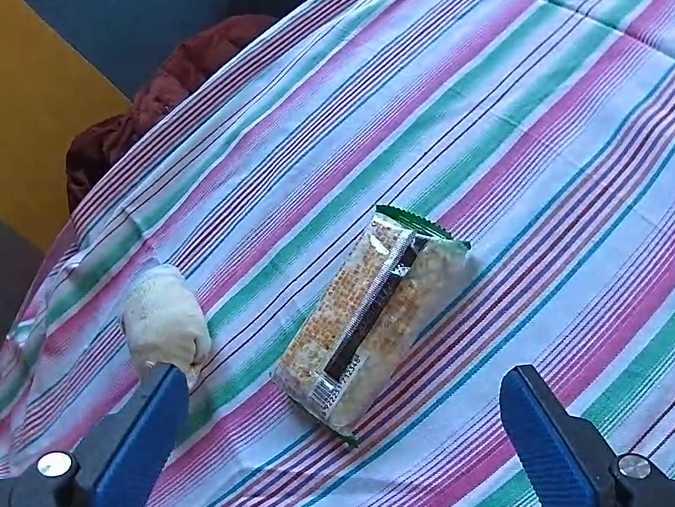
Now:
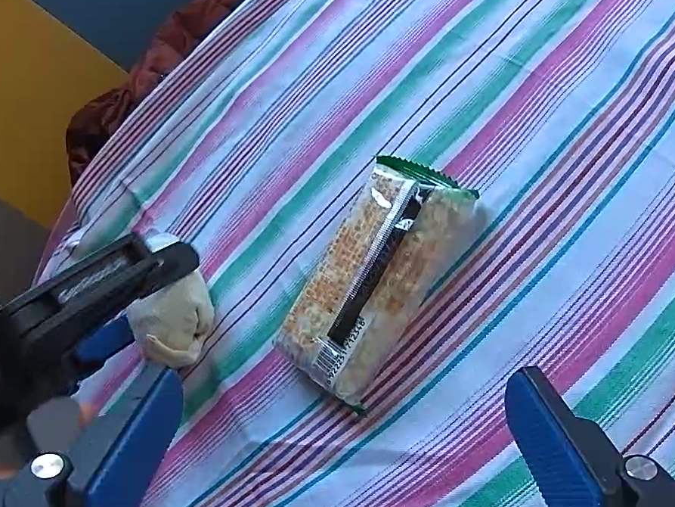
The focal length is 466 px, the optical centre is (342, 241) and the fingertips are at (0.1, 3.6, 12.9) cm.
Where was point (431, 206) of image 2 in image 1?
[426, 255]
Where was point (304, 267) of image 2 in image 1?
[302, 305]
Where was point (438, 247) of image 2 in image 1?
[430, 294]
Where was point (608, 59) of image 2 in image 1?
[597, 121]
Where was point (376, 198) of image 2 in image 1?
[374, 245]
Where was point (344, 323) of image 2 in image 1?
[340, 359]
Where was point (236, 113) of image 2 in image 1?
[241, 153]
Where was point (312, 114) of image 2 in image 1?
[315, 159]
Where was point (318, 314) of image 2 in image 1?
[316, 350]
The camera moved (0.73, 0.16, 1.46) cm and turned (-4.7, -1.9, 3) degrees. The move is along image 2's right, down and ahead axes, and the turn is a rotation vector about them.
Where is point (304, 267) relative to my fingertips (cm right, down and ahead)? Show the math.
Same point in image 1: (302, 305)
Lens distortion: small
Without the rotation = (302, 305) rotated by (4.7, 1.9, -3) degrees = (320, 268)
Parallax in x = 320 − 304 = 16 px
Pixels from centre = 320 − 342 = -22 px
Depth = (focal length × move right − pixels from centre × move ahead) ÷ parallax = (466 × 0.73 − (-22) × 1.46) ÷ 16 = (340.18 − (-32.12)) ÷ 16 = 372.3 ÷ 16 = 23.3 cm
Right of the camera = (x − centre x) × depth ÷ focal length = (304 − 342) × 23.3 ÷ 466 = -1.9 cm
Down from the camera = (y − centre y) × depth ÷ focal length = (267 − 241) × 23.3 ÷ 466 = 1.3 cm
Offset = (right, down, depth) − fingertips = (-1.9, 1.3, 23.3) − (0.1, 3.6, 12.9) = (-2.0, -2.3, 10.4) cm
Between the fingers? no
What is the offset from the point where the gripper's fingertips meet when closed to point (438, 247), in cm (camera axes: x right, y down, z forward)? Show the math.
Same point in image 1: (430, 294)
Lens distortion: small
Without the rotation = (430, 294) rotated by (4.7, 1.9, -3) degrees = (447, 251)
Parallax in x = 447 − 438 = 9 px, too small to triangulate
Depth by eye ≈ 18.7 cm
Right of the camera = (x − centre x) × depth ÷ focal length = (438 − 342) × 18.7 ÷ 466 = 3.9 cm
Down from the camera = (y − centre y) × depth ÷ focal length = (247 − 241) × 18.7 ÷ 466 = 0.2 cm
Offset = (right, down, depth) − fingertips = (3.9, 0.2, 18.7) − (0.1, 3.6, 12.9) = (3.8, -3.4, 5.8) cm
Between the fingers? no
